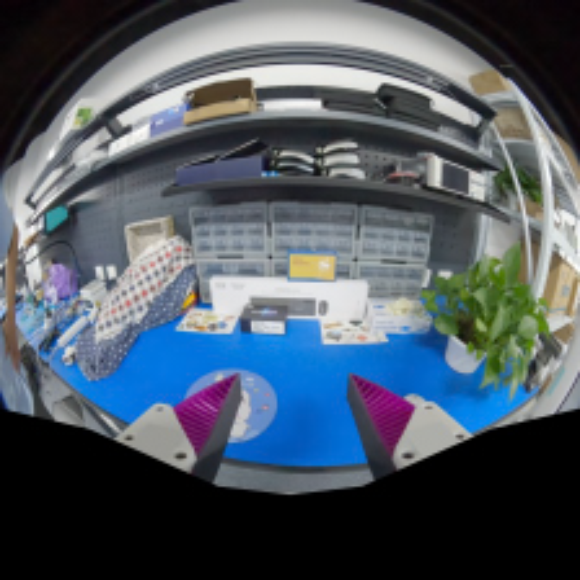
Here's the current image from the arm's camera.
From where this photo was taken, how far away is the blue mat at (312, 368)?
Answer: 0.553 meters.
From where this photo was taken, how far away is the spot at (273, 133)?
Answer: 0.708 meters.
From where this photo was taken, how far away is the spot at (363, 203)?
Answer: 0.797 meters.
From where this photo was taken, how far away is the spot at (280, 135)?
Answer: 0.711 meters.
